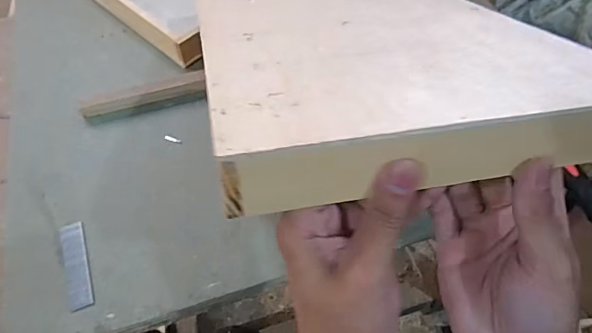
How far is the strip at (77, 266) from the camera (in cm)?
39.4
